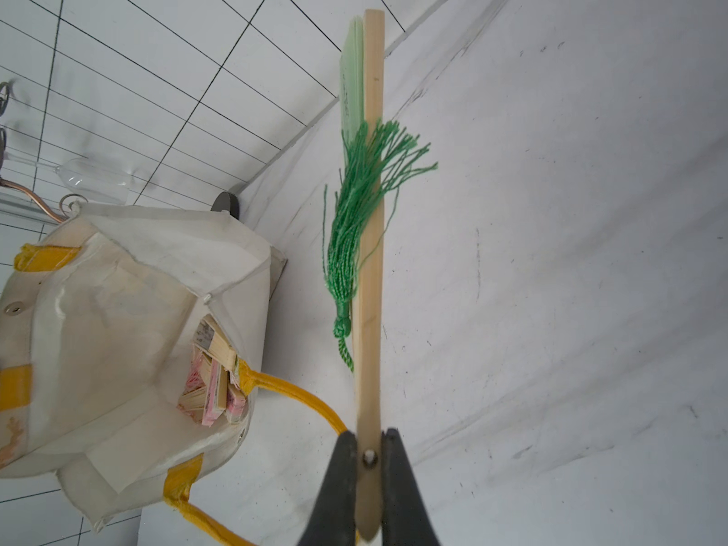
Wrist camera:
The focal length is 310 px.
[INFO] the counter at column 606, row 283/the tote bag at column 100, row 331 farther from lens: the tote bag
[INFO] farther from viewpoint the surface at column 483, row 71 vs the surface at column 444, row 475: the surface at column 483, row 71
[INFO] distance the counter at column 606, row 283 to the tote bag at column 100, row 331: 0.532 m
[INFO] depth of the surface at column 690, row 99: 0.186 m
